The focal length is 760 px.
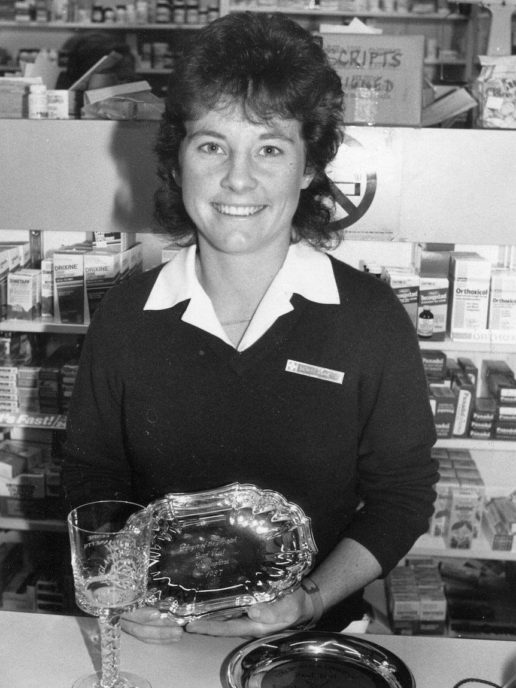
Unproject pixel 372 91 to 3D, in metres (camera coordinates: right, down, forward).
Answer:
(0.35, -0.76, 2.30)

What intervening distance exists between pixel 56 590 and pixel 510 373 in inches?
72.1

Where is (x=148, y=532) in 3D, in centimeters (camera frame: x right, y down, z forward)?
(-13, 23, 91)

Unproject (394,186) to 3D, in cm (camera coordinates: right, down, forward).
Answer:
(43, -50, 240)

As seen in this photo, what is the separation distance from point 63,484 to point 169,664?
0.61 meters

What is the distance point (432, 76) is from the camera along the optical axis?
5609 mm

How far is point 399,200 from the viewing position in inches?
94.7

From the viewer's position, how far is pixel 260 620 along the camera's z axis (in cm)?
104

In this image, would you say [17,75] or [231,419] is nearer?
[231,419]

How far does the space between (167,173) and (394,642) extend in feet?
3.43

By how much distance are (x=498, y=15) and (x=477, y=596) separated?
7.40 feet

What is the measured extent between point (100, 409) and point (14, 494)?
153 cm

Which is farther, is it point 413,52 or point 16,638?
point 413,52

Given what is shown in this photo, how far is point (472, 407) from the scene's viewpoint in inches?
99.3

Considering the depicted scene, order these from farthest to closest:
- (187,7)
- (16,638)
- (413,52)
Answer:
(187,7) → (413,52) → (16,638)

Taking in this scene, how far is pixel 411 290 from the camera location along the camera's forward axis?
2449 mm

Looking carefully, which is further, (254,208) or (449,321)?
(449,321)

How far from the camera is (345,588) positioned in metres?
1.32

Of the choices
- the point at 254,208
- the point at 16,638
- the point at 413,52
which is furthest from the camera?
the point at 413,52

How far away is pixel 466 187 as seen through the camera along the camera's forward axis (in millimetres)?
2377

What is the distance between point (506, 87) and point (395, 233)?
552 mm

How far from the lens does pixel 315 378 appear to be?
1435 mm

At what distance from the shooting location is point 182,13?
5215 mm
